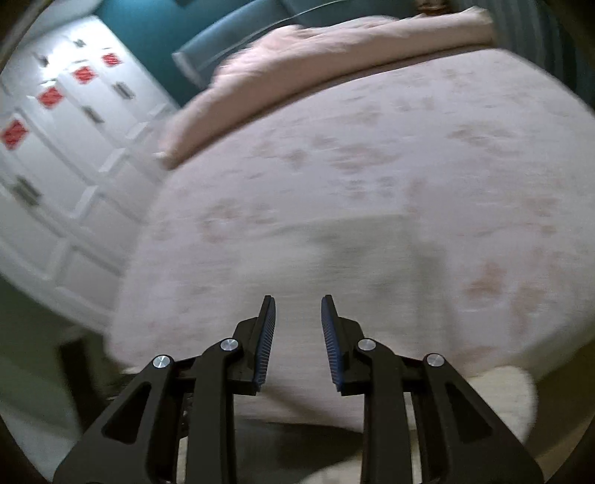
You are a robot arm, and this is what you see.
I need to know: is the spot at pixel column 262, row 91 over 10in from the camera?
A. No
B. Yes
B
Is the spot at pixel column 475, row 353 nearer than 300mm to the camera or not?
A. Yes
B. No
A
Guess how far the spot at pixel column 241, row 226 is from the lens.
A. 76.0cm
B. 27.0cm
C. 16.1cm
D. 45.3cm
D
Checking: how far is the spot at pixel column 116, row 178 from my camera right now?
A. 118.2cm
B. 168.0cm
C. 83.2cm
A
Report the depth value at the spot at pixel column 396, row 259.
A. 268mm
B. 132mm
A
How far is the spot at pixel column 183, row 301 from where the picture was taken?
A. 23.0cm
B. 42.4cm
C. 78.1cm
B
